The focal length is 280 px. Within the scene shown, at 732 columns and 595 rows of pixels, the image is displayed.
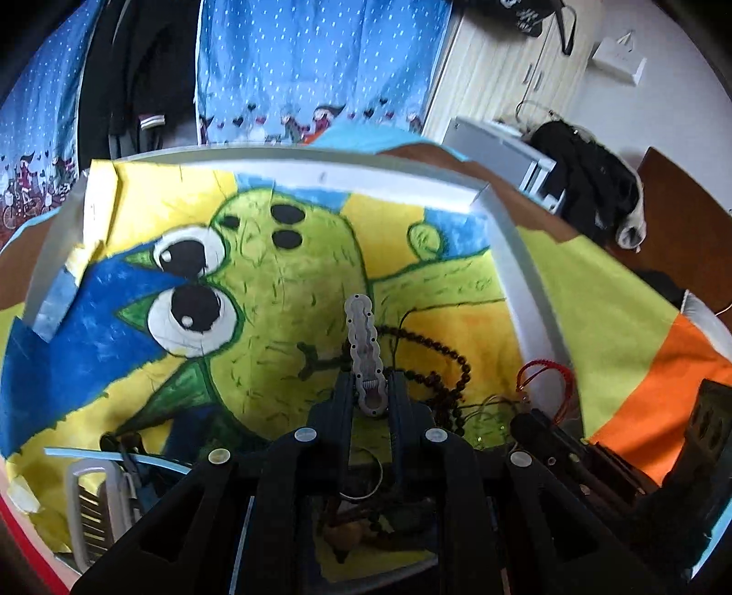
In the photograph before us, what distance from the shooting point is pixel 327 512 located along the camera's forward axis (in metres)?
0.102

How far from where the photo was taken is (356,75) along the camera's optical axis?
0.531 metres

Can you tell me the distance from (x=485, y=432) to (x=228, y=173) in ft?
0.812

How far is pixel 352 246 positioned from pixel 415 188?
84 millimetres

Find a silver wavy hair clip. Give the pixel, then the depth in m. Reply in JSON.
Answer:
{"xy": [364, 341], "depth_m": 0.125}

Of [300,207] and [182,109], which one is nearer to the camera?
[300,207]

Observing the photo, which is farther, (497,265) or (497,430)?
(497,265)

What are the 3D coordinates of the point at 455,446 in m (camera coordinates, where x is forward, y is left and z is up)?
(0.073, -0.026, -0.040)

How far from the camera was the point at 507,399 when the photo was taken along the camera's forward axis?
0.174m

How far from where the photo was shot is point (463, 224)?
9.29 inches

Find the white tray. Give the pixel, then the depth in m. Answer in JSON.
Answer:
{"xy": [517, 275], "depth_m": 0.214}

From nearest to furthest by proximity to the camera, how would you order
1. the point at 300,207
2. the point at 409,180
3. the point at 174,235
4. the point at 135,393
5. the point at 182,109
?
the point at 135,393 < the point at 174,235 < the point at 300,207 < the point at 409,180 < the point at 182,109

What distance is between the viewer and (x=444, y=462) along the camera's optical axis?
67mm

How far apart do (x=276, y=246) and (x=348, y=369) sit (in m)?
0.088

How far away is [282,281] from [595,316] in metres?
0.305

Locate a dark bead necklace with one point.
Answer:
(439, 362)

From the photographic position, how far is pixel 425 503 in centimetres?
12.5

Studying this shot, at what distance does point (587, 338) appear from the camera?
0.205m

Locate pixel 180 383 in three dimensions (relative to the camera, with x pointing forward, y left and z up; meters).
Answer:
(0.115, 0.094, -0.038)

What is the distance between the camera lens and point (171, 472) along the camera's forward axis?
7.3 cm
